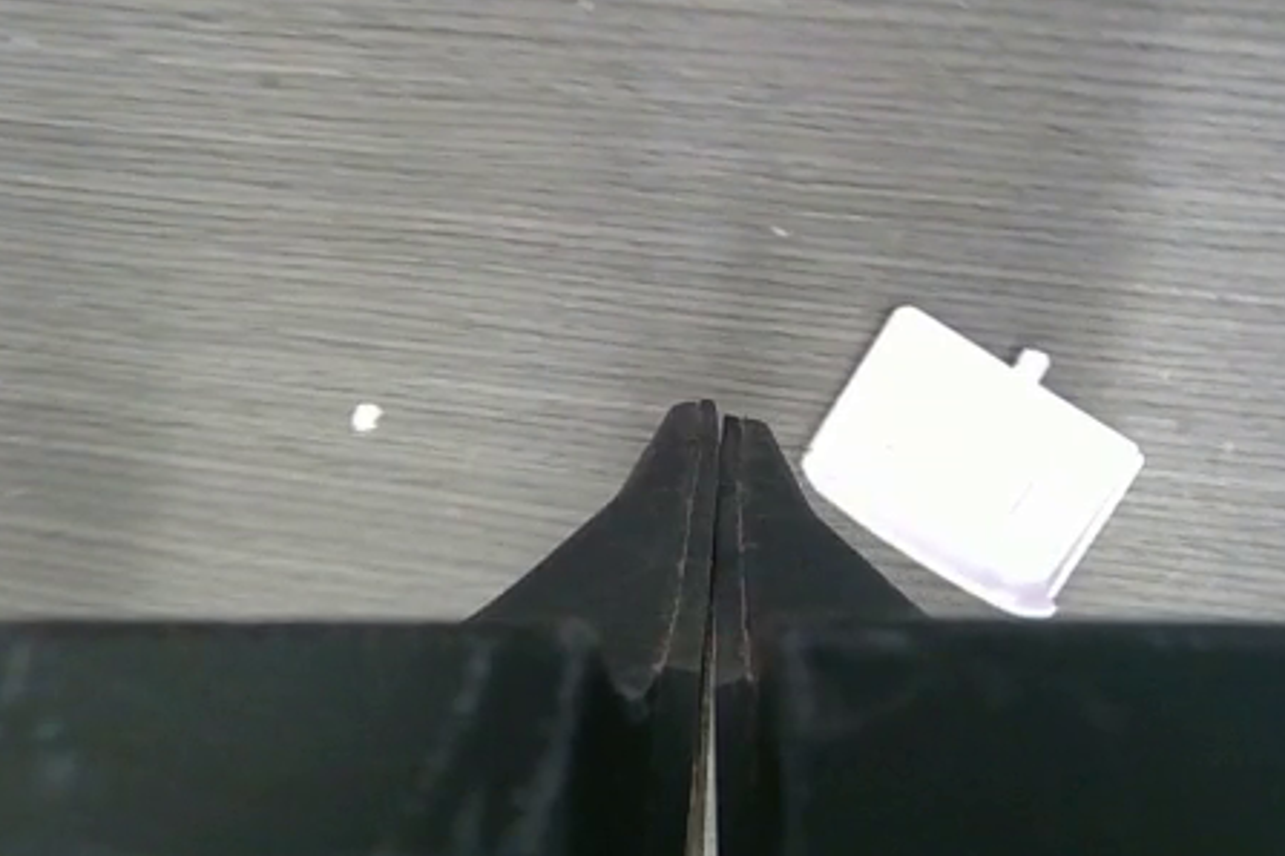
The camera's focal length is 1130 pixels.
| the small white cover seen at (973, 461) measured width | 0.050 metres |
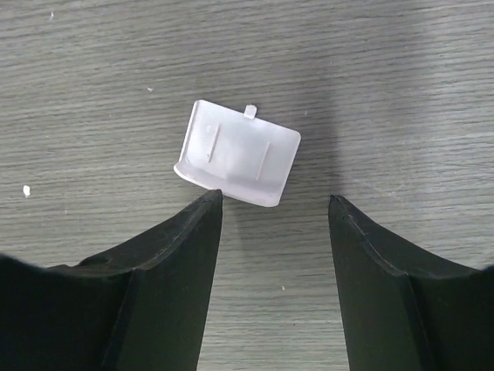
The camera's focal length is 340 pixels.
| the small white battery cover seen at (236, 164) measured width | 0.049 metres |
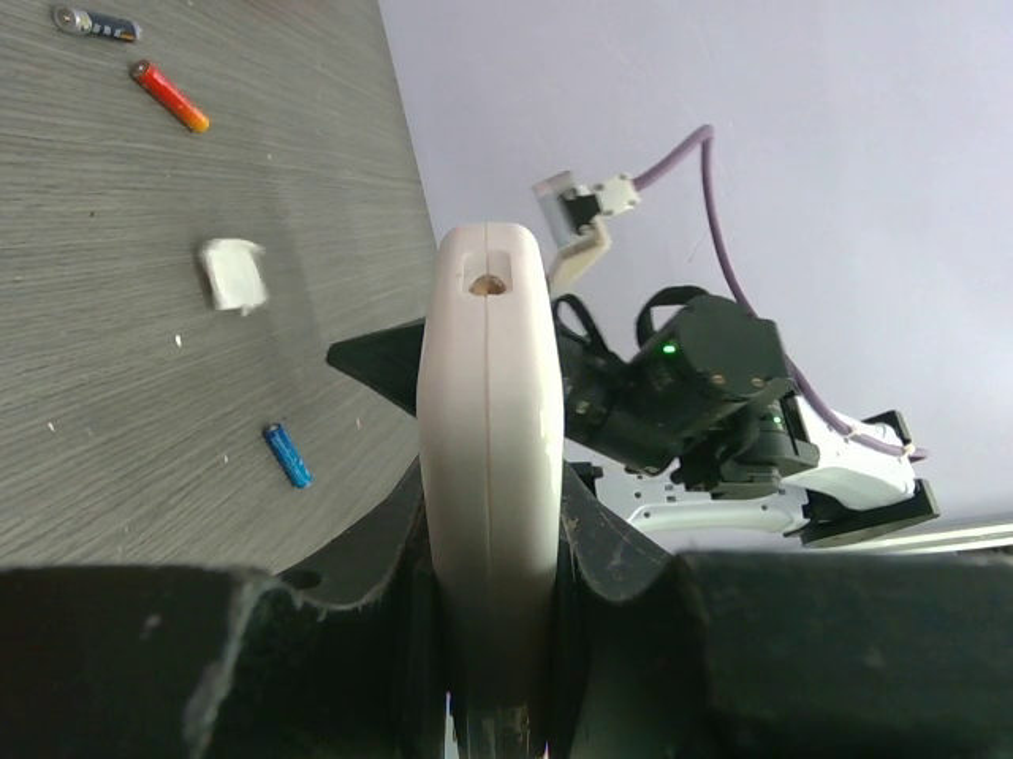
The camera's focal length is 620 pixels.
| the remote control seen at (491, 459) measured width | 0.016 metres |
